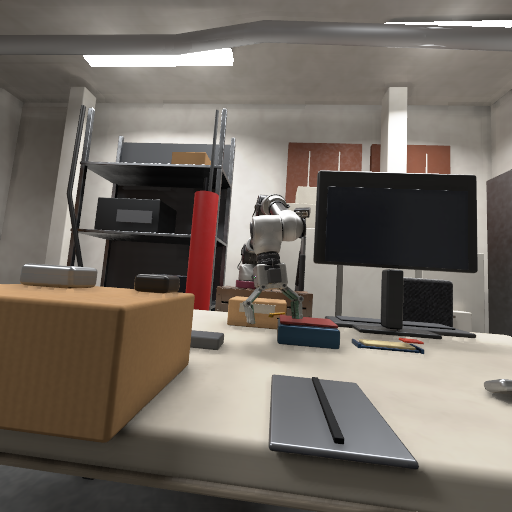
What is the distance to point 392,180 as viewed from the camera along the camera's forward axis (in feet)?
3.152

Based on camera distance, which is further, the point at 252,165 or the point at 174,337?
the point at 252,165

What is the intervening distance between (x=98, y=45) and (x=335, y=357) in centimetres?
437.6

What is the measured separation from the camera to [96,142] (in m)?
4.707

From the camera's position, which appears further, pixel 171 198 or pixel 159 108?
pixel 159 108

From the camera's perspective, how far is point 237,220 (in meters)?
4.335

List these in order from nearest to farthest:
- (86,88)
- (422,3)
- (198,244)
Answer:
(198,244) → (422,3) → (86,88)

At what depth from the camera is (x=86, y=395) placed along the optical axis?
0.236 m

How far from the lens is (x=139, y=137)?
4.644 m

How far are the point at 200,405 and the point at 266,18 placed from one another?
412.9 cm

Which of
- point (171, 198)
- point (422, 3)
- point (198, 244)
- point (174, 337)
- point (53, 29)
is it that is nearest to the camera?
point (174, 337)

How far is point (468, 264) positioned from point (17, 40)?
521.9 centimetres

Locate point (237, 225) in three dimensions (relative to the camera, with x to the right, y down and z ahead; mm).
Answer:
(-326, -537, 4326)

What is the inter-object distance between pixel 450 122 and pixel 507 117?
71.4 centimetres

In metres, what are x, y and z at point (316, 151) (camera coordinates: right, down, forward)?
(1.036, -1.789, 4.205)

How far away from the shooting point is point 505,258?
2.894 m

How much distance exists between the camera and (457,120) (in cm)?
419.1

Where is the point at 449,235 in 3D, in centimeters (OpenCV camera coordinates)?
(72.4, -7.7, 91.9)

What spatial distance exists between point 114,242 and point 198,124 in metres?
3.126

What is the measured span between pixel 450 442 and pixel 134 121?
579.4cm

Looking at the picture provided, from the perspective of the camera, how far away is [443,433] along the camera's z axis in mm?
289

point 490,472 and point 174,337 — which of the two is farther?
point 174,337

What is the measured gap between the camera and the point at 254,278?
2.164ft
